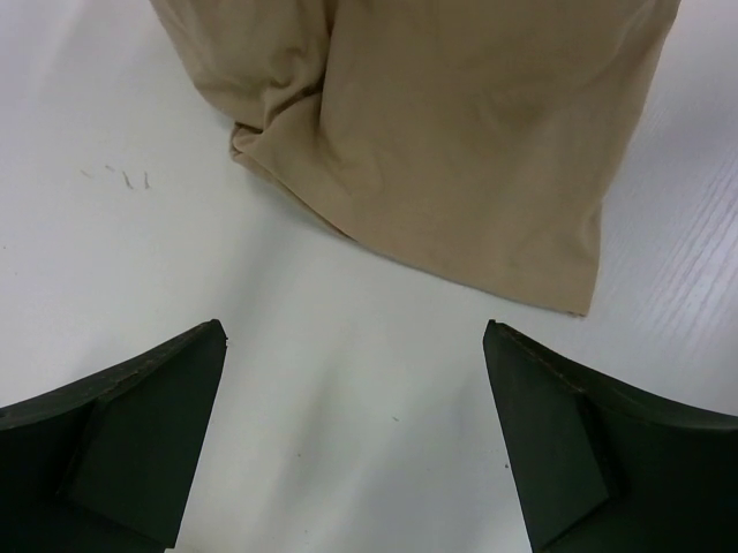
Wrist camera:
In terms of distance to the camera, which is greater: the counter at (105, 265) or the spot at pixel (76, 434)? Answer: The counter at (105, 265)
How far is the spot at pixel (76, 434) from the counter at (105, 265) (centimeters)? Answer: 32.4 centimeters
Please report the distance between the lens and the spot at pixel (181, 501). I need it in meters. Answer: 0.118 meters
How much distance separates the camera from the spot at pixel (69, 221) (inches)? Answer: 14.3 inches
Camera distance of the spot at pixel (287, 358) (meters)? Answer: 0.319 meters
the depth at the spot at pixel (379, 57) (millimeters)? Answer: 302 millimeters
